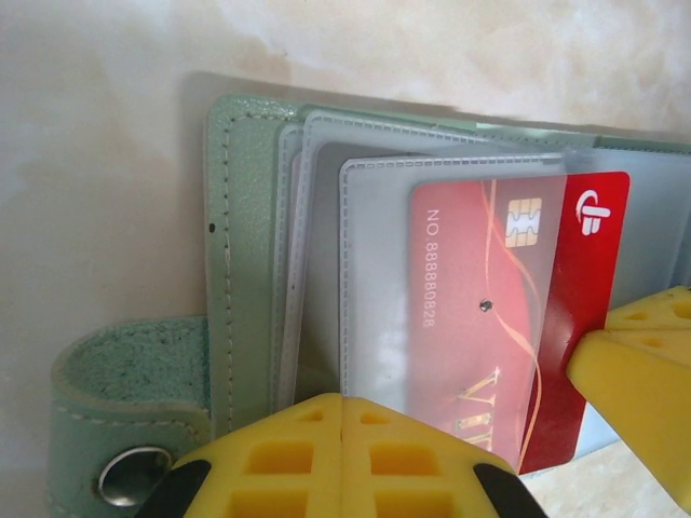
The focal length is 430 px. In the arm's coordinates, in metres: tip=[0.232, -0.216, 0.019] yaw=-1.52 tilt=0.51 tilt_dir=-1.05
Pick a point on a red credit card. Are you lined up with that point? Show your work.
Red credit card: pixel (514, 254)
Spot straight below the gripper: (327, 400)
Error right in the image ≈ 0.040 m
Error up in the image ≈ 0.035 m
Image right, in the arm's axes = (cos(yaw), sin(yaw)) = (cos(-1.52), sin(-1.52)) = (0.051, -0.999)
Image up, in the arm's axes = (-sin(yaw), cos(yaw)) = (0.999, 0.051)
Move = error right · image right + error up · image up = 0.040 · (0.051, -0.999) + 0.035 · (0.999, 0.051) = (0.037, -0.038) m
Target = tip + move = (0.232, -0.216) + (0.037, -0.038) = (0.269, -0.254) m
Distance to move = √(0.037² + (-0.038)²) = 0.053 m
Lined up (within 0.02 m)? 0.053 ≥ 0.02, so no
